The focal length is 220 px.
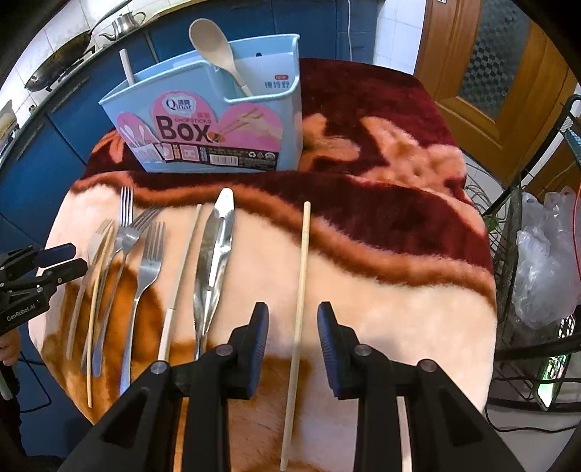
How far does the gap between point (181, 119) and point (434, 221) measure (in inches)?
8.57

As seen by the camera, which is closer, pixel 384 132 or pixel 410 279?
pixel 410 279

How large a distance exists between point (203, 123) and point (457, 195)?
24.4cm

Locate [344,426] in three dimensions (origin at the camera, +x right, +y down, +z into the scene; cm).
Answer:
(3.3, 10.9, 10.4)

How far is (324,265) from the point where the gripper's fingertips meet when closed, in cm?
3.9

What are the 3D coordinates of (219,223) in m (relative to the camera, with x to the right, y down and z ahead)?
(-0.055, -0.022, 0.164)

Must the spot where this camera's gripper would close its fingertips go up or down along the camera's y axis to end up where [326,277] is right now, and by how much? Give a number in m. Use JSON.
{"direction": "up", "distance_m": 0.020}

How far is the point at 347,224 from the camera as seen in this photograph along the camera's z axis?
157 mm

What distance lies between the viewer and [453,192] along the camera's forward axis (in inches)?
6.99

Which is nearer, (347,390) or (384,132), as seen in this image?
(347,390)

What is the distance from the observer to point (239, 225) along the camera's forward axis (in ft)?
0.539

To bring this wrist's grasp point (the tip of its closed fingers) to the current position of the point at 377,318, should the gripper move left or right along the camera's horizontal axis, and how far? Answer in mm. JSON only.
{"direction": "right", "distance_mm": 54}

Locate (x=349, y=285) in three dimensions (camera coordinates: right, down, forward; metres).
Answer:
(0.037, 0.022, 0.140)

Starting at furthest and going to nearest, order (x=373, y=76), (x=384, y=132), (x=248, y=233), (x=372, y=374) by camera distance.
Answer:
(x=373, y=76) > (x=384, y=132) > (x=248, y=233) > (x=372, y=374)

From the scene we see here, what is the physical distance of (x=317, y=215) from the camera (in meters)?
0.162

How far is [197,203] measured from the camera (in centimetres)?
17.7

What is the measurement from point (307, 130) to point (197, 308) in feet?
0.639

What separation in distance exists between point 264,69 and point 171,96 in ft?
0.268

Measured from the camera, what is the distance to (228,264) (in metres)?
0.153

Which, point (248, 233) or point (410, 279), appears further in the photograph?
point (248, 233)

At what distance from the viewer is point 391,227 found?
0.504 feet

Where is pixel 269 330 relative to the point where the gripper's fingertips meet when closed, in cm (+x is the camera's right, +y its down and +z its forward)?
(-1.5, 1.3, 0.4)

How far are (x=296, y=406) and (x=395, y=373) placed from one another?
0.248ft

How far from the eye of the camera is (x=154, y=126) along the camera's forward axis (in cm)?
14.3

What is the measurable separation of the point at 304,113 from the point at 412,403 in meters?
0.268

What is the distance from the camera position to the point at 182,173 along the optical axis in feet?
0.644

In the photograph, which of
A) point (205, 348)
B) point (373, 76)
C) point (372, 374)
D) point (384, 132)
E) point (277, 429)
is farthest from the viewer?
point (373, 76)
